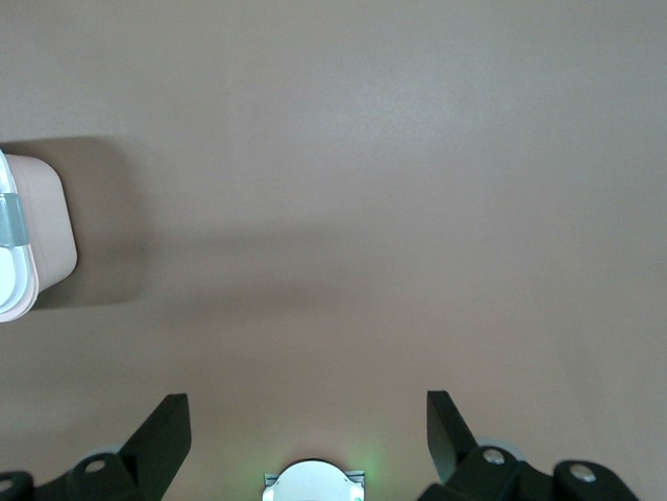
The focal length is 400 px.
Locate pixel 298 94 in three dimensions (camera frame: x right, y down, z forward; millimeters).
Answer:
(-55, -234, 597)

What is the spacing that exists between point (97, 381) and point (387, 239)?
0.56 m

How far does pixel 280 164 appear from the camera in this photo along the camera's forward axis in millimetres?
620

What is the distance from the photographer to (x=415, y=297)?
66.7 cm

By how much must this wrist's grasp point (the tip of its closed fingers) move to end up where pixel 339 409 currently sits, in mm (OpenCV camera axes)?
(17, 220, 551)

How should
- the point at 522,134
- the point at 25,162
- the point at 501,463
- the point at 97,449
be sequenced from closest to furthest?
the point at 501,463, the point at 25,162, the point at 522,134, the point at 97,449

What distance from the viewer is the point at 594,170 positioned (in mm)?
620

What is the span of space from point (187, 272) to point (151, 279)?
0.200ft

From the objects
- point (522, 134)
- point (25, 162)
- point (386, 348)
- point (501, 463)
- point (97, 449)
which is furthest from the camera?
point (97, 449)

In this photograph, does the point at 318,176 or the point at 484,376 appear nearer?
the point at 318,176

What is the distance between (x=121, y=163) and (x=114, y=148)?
0.078 feet

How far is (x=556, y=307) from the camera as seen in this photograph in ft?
2.20

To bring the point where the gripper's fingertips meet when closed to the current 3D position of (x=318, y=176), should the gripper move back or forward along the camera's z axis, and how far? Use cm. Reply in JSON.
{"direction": "forward", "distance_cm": 46.0}

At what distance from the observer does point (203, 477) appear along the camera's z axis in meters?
0.75

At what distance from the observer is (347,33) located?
22.76 inches

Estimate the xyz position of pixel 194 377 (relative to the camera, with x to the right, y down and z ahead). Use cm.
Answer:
(-24.8, 21.8, 70.2)

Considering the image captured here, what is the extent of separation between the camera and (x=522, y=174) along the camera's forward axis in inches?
24.48

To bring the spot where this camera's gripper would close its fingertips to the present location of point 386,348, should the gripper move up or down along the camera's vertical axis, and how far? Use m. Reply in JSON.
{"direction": "down", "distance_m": 0.104}

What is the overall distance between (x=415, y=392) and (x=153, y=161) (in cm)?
57.9

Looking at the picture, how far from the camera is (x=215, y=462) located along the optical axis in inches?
29.20

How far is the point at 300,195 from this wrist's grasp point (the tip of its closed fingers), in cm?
49.2

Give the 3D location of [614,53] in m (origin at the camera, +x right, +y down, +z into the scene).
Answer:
(0.405, -0.289, 0.582)

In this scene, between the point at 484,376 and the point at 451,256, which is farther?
the point at 484,376

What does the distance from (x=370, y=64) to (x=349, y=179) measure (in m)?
0.17

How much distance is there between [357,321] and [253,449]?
1.026 feet

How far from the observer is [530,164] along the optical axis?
61.8 cm

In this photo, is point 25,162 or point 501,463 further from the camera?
point 25,162
